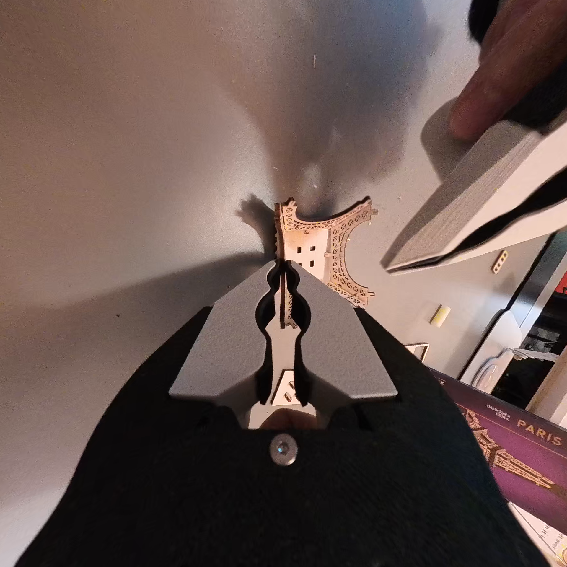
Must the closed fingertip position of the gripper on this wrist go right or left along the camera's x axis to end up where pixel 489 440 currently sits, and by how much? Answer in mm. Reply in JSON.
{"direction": "right", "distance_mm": 230}

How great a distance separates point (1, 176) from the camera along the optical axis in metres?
0.090

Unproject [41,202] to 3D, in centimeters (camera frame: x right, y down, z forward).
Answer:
(-9.9, -3.3, 9.7)

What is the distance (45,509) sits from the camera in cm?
13.5

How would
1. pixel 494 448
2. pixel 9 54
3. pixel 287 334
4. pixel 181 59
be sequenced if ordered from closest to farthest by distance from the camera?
pixel 9 54 < pixel 181 59 < pixel 287 334 < pixel 494 448

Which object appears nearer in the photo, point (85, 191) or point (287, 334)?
point (85, 191)

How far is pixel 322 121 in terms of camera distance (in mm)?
144

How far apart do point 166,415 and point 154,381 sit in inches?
0.46

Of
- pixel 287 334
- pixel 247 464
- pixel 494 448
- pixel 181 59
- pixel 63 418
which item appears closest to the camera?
pixel 247 464

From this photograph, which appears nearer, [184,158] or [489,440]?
[184,158]

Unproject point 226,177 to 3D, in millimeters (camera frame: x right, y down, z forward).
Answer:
(-31, -57, 128)

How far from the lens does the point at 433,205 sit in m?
0.093

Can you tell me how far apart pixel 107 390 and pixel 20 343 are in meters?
0.046

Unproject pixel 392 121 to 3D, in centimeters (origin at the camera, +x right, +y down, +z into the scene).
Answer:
(7.7, -11.4, 16.8)

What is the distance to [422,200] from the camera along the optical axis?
20.7 cm

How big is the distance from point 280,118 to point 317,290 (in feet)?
0.327

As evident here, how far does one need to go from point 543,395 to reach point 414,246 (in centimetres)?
33.9

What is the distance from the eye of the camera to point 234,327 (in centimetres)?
8.5

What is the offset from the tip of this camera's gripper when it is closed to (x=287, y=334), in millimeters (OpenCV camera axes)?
(3, 54, 29)

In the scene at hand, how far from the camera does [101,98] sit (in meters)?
0.097

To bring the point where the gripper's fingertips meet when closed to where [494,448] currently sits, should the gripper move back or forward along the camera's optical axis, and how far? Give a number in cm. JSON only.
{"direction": "forward", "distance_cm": 11.0}

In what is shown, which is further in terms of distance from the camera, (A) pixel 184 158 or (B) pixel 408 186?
(B) pixel 408 186

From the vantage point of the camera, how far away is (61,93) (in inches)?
3.59

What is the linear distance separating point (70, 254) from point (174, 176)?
0.193 ft

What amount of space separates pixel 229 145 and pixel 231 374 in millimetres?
114

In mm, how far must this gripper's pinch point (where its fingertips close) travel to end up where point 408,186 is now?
129

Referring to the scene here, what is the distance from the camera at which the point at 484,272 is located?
12.05 inches
